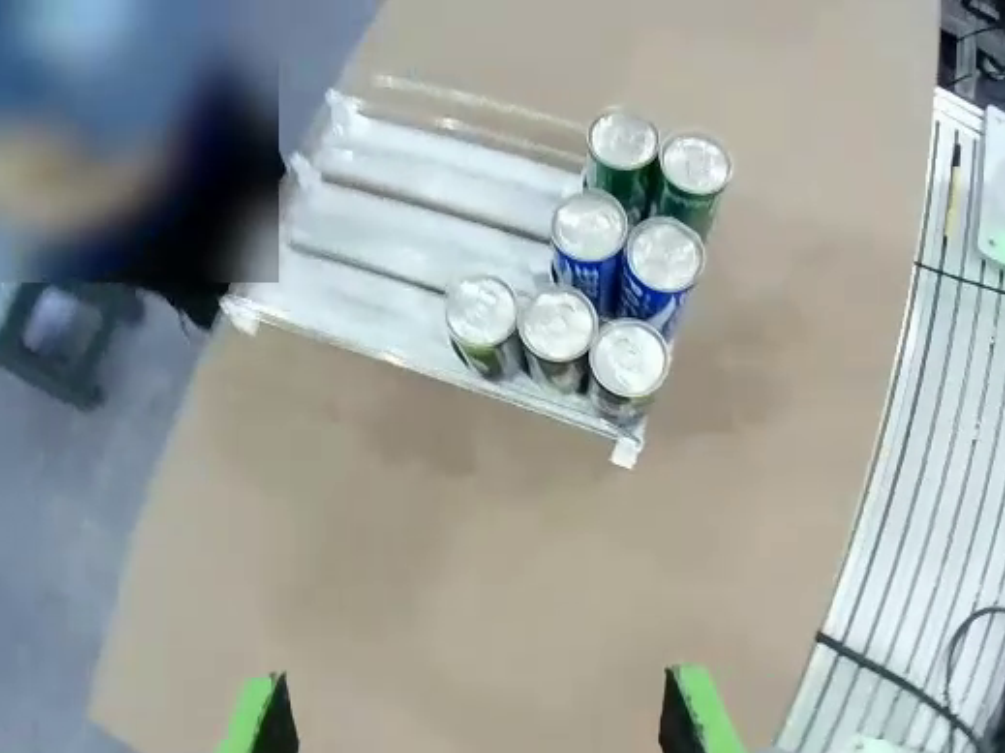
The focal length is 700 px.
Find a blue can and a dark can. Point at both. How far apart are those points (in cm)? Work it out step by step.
Blue can: pixel (589, 219), depth ≈ 43.7 cm
Dark can: pixel (560, 316), depth ≈ 44.8 cm
Difference across the image ≈ 6.8 cm
Depth difference = 44.8 - 43.7 = 1.1 cm
Total distance = √(difference across the image² + depth difference²) = √(6.8² + 1.1²) = 6.9 cm
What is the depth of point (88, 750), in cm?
148.6
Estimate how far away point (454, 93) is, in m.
0.611
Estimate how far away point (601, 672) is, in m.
0.539
